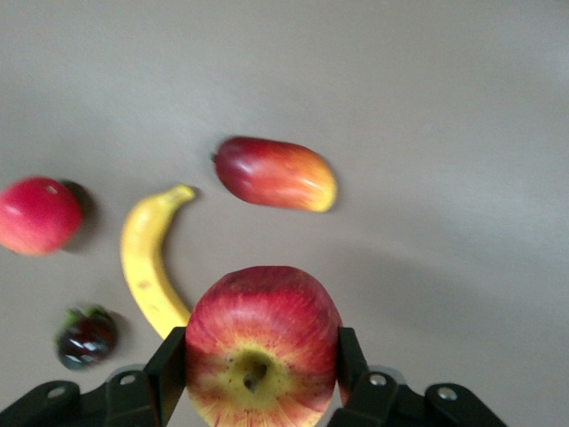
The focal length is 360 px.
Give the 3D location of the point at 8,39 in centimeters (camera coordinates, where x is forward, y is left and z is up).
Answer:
(38.1, 29.1, 18.4)

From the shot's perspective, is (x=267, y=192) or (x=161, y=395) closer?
(x=161, y=395)

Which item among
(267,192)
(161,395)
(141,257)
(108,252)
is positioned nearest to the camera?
(161,395)

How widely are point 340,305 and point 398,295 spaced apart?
0.07 metres

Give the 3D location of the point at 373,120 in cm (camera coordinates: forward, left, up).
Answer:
(37.0, -9.1, 9.5)

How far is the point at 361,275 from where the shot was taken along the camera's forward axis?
391 mm

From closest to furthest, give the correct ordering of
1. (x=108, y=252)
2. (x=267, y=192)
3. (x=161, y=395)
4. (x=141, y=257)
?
(x=161, y=395) → (x=267, y=192) → (x=141, y=257) → (x=108, y=252)

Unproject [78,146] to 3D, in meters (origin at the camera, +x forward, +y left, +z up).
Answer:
(0.391, 0.226, 0.073)

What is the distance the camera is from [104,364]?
0.42 m

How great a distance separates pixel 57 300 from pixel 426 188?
437 mm

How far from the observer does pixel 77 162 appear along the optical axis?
0.39m

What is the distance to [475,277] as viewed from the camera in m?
0.38

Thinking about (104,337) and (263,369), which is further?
(104,337)

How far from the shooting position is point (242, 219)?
0.39 meters

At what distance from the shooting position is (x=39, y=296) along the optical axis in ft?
1.37

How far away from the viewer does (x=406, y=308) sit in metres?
0.39

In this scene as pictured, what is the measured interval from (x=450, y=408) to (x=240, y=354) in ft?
0.24

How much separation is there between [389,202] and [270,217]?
12.8 cm

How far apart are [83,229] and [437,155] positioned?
395 mm

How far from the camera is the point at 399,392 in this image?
0.11 m

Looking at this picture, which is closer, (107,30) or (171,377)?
(171,377)

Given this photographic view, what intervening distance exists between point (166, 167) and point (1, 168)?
18.9 cm

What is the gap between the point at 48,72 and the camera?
1.256 feet
